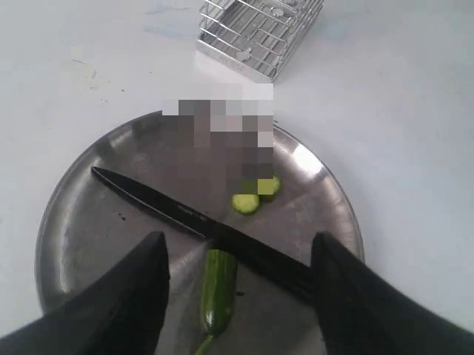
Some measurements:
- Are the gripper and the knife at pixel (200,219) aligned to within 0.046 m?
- No.
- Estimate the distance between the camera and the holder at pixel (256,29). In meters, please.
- 0.481 m.
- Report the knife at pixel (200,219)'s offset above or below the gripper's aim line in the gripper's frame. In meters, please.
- 0.087 m down.
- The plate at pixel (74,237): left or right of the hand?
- Left.
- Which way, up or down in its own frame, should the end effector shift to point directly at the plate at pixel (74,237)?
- Down.
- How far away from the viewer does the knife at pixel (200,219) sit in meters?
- 0.318 m.
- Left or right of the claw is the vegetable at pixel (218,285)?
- Left.
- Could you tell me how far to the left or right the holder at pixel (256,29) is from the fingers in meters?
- 0.026 m right.
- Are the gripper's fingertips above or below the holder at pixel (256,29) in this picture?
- Below.
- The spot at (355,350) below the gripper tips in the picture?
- Yes.
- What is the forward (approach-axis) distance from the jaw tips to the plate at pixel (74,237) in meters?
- 0.150 m.
